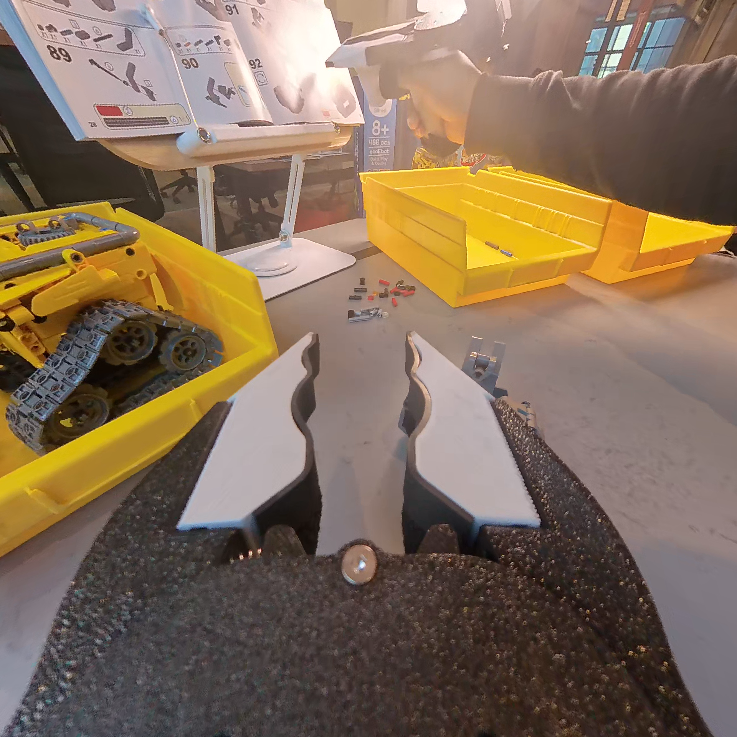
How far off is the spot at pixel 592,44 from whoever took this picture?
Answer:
370.8 centimeters
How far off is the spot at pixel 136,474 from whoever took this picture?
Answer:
20.3 centimeters
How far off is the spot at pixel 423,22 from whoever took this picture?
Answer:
32.3 centimeters
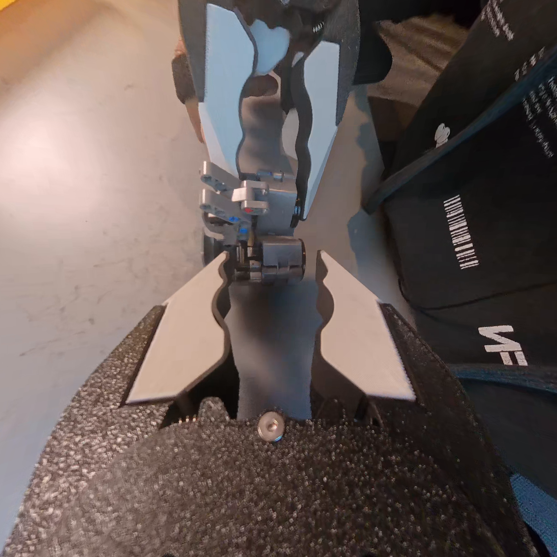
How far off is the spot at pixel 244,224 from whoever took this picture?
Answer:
13.2 centimeters
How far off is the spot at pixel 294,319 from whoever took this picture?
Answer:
17.8 centimeters
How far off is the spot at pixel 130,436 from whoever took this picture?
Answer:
5.4 centimeters
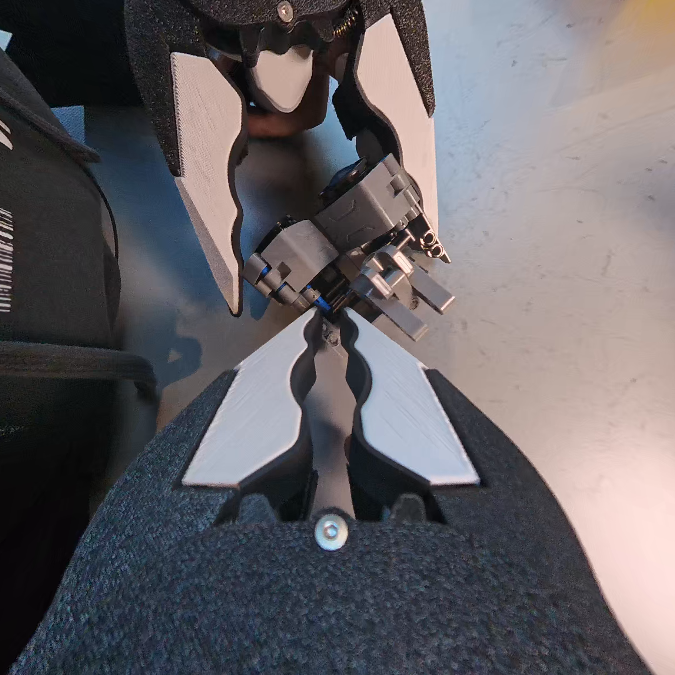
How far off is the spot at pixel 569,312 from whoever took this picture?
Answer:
16.4 centimeters
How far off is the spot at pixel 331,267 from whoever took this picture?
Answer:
15.0 centimeters
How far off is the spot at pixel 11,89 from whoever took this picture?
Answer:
13.8 centimeters
